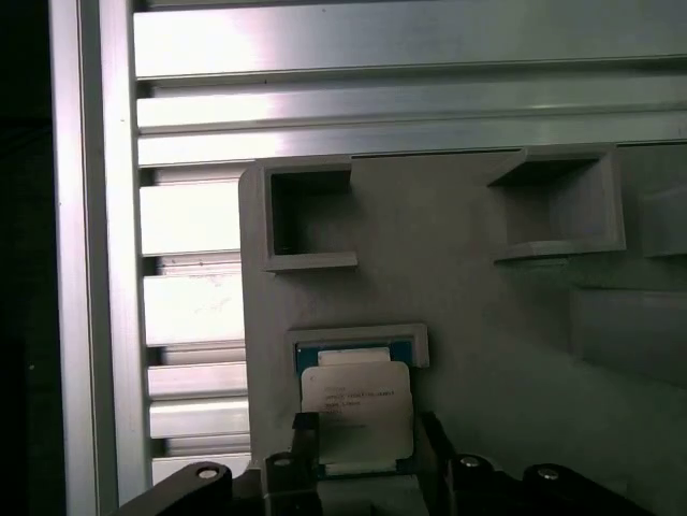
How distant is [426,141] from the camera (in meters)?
0.192

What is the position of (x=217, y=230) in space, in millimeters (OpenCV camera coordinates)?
(-55, -14, 189)

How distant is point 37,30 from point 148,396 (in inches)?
47.79

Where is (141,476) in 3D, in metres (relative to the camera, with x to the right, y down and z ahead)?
(-0.087, 0.093, 0.184)

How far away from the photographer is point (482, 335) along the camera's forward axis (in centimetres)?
18.3

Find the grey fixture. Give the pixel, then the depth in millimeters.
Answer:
[462, 290], 184 millimeters

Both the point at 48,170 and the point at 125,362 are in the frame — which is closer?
the point at 125,362

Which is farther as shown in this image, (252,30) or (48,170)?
(48,170)

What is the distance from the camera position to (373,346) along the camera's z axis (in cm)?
17.0

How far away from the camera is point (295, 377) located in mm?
169

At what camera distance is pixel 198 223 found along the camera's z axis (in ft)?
0.620

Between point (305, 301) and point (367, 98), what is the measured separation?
0.096m

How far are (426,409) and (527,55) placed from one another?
16.6cm

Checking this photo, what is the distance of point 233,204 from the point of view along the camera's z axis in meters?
0.189

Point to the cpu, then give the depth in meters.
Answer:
(356, 402), 0.166 meters

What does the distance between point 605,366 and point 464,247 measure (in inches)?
2.83

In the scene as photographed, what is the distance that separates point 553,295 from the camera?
7.27 inches

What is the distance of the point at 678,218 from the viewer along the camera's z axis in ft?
0.557
